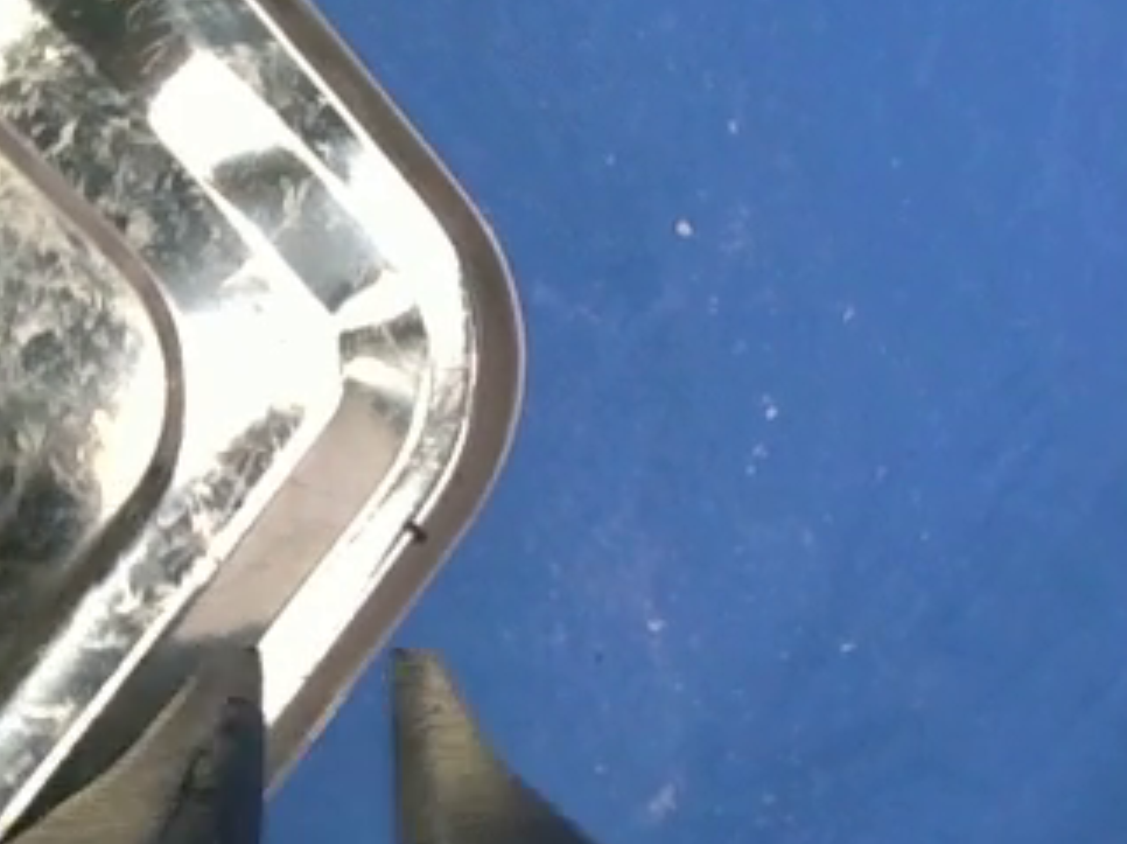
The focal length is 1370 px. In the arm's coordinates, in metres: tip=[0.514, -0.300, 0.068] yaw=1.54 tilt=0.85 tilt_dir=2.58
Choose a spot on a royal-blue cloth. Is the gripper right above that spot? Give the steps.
Royal-blue cloth: at (915, 5)
Spot straight below the gripper: (183, 578)
Offset right in the image: about 0.141 m
Offset up in the image: about 0.088 m
Image right, in the arm's axes = (cos(yaw), sin(yaw)) = (cos(1.54), sin(1.54)) = (0.031, 1.000)
Image up, in the arm's axes = (-sin(yaw), cos(yaw)) = (-1.000, 0.031)
Move = offset right * image right + offset up * image up = 0.141 * (0.031, 1.000) + 0.088 * (-1.000, 0.031) = (-0.084, 0.144) m
Goal = tip + move = (0.514, -0.300) + (-0.084, 0.144) = (0.430, -0.156) m
Length of the move = sqrt((-0.084)^2 + 0.144^2) = 0.167 m
Lined up (within 0.02 m)? 0.167 >= 0.02, so no
